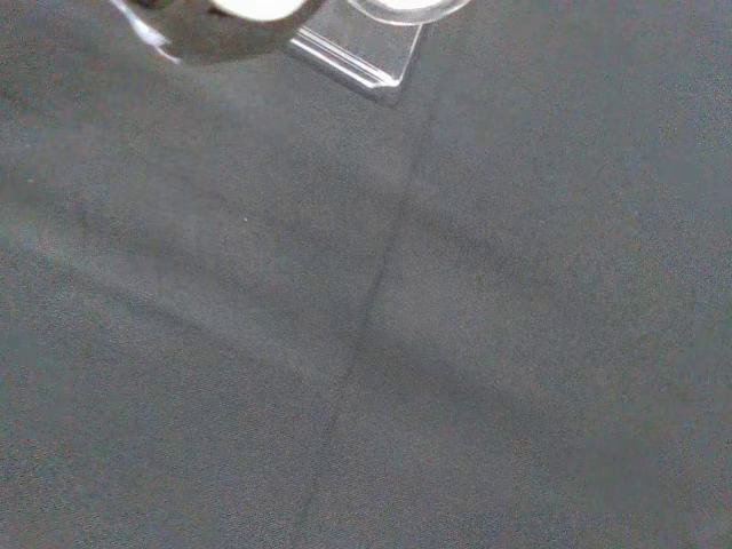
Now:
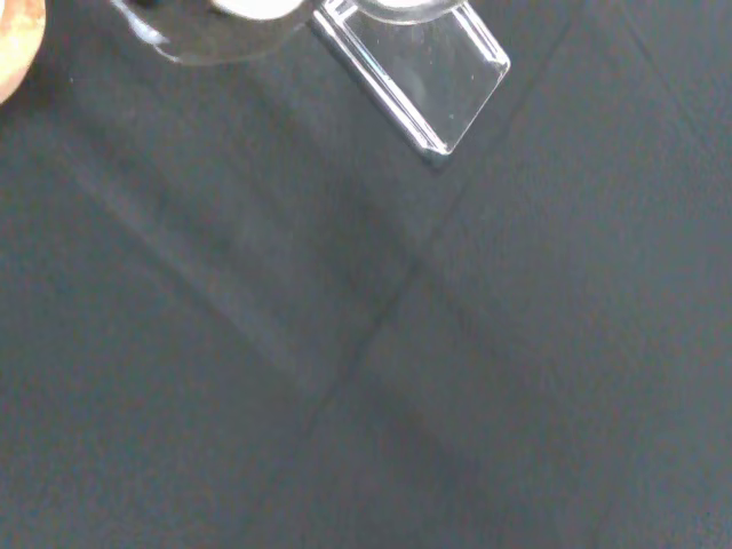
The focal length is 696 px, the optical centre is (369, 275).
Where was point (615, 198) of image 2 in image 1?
[615, 73]
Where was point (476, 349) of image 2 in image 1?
[505, 276]
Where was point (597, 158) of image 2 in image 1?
[577, 39]
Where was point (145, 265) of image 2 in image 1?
[85, 296]
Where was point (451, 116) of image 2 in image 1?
[390, 44]
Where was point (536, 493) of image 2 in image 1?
[637, 412]
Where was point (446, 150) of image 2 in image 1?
[395, 80]
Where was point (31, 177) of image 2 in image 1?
out of view
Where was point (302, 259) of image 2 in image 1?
[266, 239]
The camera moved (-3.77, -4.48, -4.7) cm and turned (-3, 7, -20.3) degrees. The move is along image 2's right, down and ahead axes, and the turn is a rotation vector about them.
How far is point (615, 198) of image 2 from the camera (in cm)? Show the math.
In image 1: (615, 73)
Lens distortion: small
Corrected for the turn = (615, 73) rotated by (3, -7, 20.3) degrees = (586, 124)
Parallax in y = 124 − 198 = -74 px
Pixels from centre = 124 − 275 = -151 px
Depth = (focal length × move down − pixels from centre × move ahead) ÷ parallax = (696 × (-4.48) − (-151) × (-4.7)) ÷ (-74) = (-3118.08 − 709.7) ÷ (-74) = -3827.78 ÷ (-74) = 51.7 cm
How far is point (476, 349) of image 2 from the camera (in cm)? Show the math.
In image 1: (505, 276)
Lens distortion: small
Corrected for the turn = (505, 276) rotated by (3, -7, 20.3) degrees = (418, 272)
Parallax in y = 272 − 349 = -77 px
Pixels from centre = 272 − 275 = -3 px
Depth = (focal length × move down − pixels from centre × move ahead) ÷ parallax = (696 × (-4.48) − (-3) × (-4.7)) ÷ (-77) = (-3118.08 − 14.1) ÷ (-77) = -3132.18 ÷ (-77) = 40.7 cm
